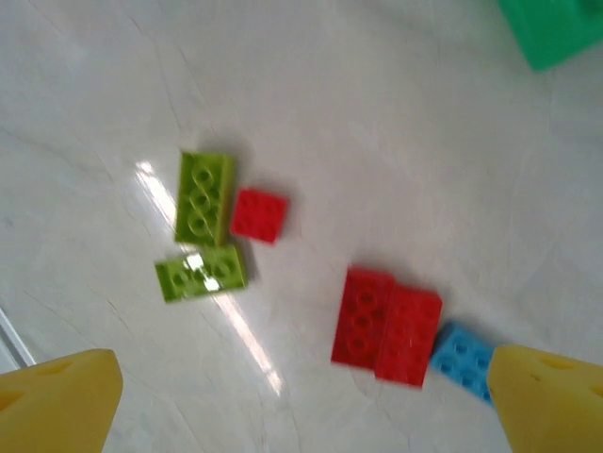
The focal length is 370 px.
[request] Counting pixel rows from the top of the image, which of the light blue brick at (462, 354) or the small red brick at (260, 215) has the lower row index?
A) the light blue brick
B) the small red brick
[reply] B
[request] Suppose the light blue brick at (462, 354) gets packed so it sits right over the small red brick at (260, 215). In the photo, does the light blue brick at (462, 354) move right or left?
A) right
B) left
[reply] B
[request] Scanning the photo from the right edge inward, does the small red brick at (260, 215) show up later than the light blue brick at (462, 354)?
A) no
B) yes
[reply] B
